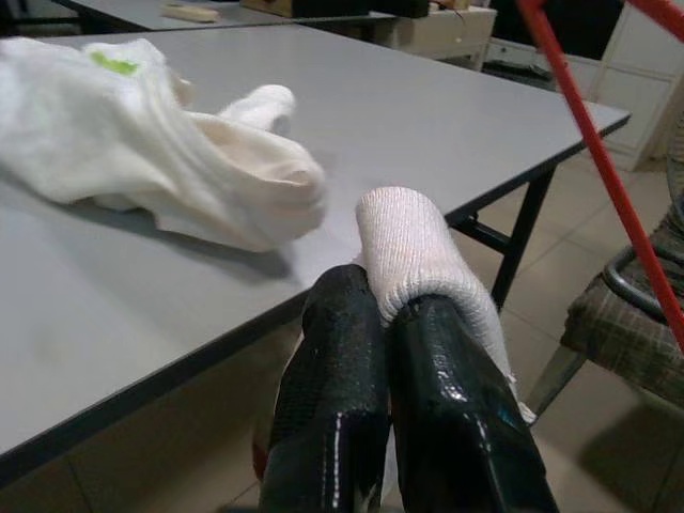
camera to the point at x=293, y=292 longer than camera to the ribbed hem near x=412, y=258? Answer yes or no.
Yes.
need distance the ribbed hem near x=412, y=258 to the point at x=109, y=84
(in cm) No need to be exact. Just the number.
28
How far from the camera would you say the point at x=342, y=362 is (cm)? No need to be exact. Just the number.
6
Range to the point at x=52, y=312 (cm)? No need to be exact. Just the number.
21
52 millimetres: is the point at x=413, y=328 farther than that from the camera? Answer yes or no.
Yes.
